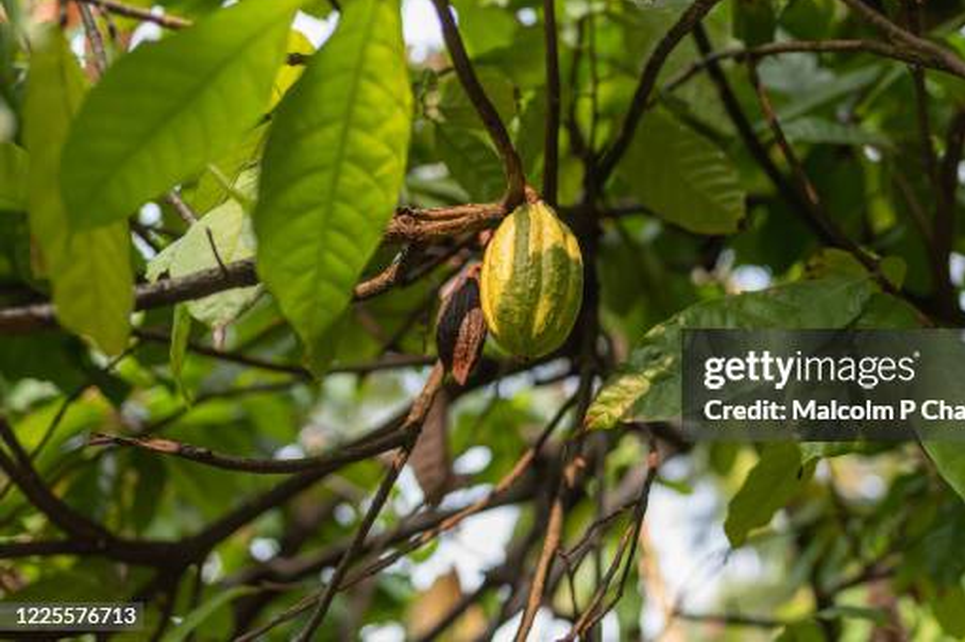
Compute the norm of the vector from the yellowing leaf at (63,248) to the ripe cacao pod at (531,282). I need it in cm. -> approximately 38.8 cm
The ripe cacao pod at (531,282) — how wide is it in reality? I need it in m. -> approximately 0.083 m
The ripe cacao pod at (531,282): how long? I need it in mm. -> approximately 132 mm
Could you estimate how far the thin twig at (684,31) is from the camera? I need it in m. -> approximately 1.677 m
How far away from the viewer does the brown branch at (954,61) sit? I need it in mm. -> approximately 1515 mm
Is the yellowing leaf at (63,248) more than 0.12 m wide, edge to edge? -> nope
